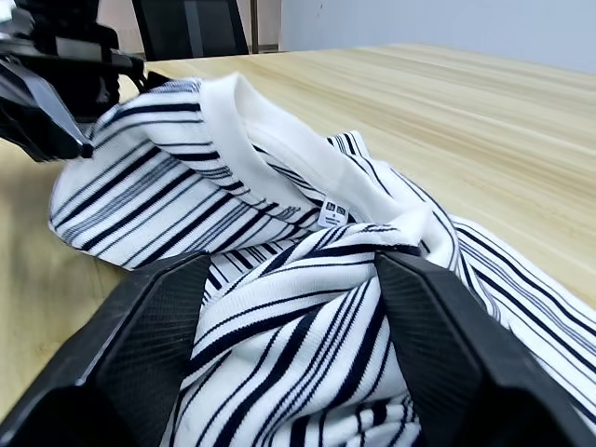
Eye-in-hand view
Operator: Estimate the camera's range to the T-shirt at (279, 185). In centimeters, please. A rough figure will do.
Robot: 13 centimeters.
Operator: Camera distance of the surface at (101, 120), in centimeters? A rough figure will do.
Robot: 14 centimeters.
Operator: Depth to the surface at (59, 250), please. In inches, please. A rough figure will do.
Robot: 6 inches.
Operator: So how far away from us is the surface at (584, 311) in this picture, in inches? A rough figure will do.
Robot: 5 inches.
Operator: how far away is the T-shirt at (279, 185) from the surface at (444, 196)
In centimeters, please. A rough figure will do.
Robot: 13 centimeters.
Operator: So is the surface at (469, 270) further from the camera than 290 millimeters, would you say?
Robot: No.
